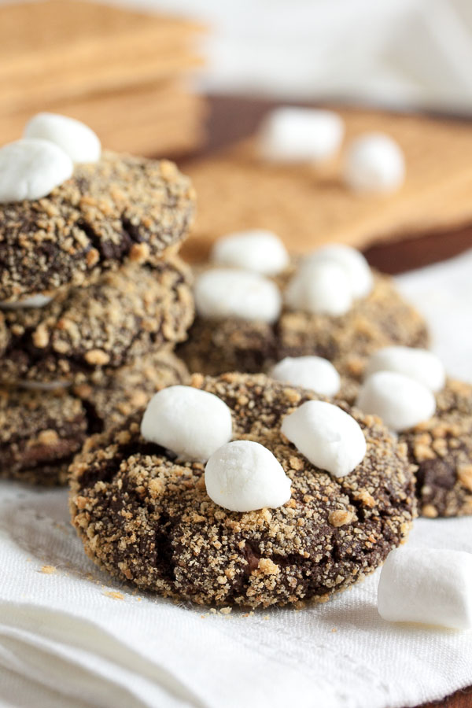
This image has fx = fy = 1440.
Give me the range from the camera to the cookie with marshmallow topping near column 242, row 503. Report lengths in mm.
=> The cookie with marshmallow topping near column 242, row 503 sits about 247mm away.
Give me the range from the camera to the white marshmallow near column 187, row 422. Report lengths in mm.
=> The white marshmallow near column 187, row 422 sits about 261mm away.
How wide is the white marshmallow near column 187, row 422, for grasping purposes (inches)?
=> 0.5in wide.
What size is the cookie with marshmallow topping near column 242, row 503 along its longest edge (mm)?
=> About 60mm, I think.
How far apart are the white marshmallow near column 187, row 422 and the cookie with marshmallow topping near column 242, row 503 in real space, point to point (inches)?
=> Around 0.9in, point to point.
